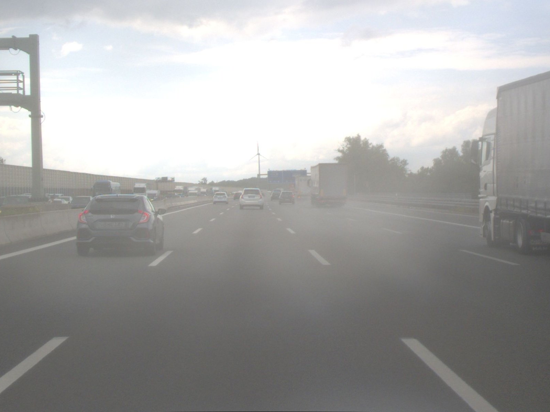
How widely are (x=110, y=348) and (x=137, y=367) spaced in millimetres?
1150

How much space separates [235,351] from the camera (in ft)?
35.9

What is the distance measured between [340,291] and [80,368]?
798 centimetres

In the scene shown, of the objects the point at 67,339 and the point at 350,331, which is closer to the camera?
the point at 67,339

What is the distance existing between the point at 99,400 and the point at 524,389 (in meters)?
3.20

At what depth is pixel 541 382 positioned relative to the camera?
9322 mm

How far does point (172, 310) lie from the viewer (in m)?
14.7

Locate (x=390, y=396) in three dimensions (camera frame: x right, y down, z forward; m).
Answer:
(0.84, 1.38, 8.58)

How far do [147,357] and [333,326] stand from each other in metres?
3.03

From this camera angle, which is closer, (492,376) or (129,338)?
(492,376)

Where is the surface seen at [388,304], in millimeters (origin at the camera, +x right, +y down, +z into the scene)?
(1500, 1301, 15620)

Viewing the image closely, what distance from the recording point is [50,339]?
12.0 m

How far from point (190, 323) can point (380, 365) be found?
11.7ft

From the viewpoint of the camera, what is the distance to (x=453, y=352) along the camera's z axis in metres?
11.1

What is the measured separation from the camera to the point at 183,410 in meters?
8.08

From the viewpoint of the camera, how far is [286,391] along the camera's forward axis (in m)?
8.86

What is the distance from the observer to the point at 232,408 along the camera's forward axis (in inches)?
322

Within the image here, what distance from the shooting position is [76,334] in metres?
12.3

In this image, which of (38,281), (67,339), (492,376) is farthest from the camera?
(38,281)

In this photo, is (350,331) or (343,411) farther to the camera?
(350,331)

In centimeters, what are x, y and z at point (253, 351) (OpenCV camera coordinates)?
(-20, 135, 1103)

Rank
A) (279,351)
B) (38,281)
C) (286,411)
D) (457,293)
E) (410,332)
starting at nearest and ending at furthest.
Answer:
(286,411) < (279,351) < (410,332) < (457,293) < (38,281)

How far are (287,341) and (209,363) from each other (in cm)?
155
